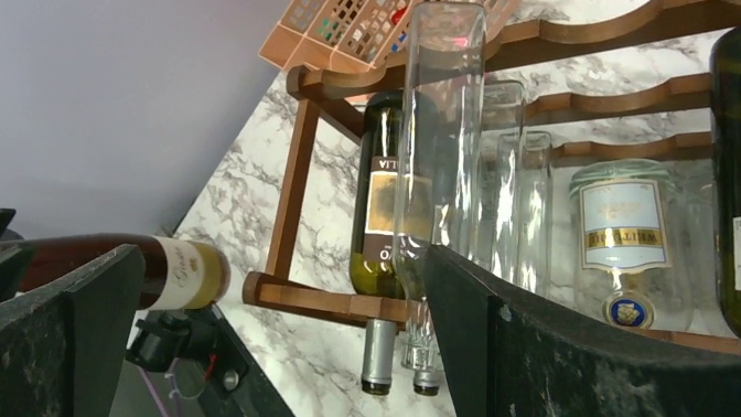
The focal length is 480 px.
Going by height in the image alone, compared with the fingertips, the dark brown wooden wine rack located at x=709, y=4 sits higher.
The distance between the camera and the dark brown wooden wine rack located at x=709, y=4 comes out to 10.9 inches.
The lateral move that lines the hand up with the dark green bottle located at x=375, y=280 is 2.9 inches right.
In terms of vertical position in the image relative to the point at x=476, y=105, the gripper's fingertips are further down.
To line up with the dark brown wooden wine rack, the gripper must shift right.
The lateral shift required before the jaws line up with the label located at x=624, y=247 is 11.1 inches right.
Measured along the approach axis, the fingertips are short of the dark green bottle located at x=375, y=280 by 5.5 inches.
